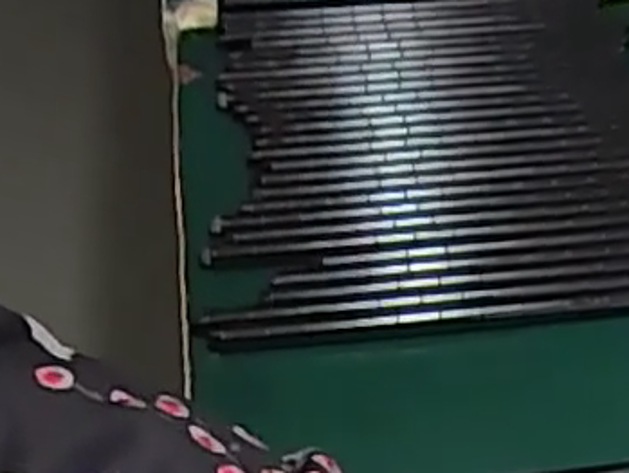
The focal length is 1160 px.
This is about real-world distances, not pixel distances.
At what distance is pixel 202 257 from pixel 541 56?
0.621ft

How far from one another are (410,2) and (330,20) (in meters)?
0.040

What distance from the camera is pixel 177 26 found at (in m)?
0.543

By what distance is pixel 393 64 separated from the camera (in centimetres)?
51.3

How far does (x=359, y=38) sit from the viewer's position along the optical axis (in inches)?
20.68

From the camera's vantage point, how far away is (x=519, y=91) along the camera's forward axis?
0.488 meters

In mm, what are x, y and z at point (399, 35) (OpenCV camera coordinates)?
(39, -92, 528)

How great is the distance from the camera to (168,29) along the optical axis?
0.542 meters

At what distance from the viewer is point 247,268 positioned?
406 mm

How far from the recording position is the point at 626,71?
19.21 inches

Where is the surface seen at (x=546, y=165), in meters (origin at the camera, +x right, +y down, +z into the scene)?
(0.092, -0.028, 0.451)

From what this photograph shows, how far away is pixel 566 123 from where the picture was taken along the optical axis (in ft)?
1.536

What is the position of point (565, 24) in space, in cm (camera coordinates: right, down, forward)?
(11.6, -9.8, 52.6)

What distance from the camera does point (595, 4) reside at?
54.5 cm
